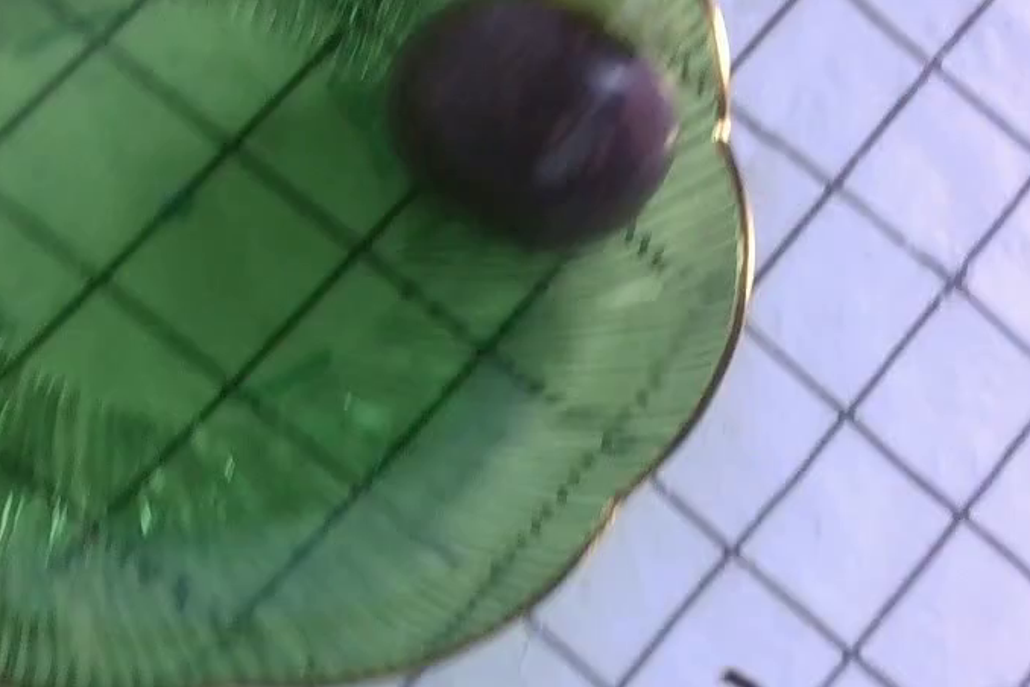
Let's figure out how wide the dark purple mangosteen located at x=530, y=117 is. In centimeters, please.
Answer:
~6.5 cm.
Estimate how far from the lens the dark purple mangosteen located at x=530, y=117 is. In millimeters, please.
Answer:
~300 mm.
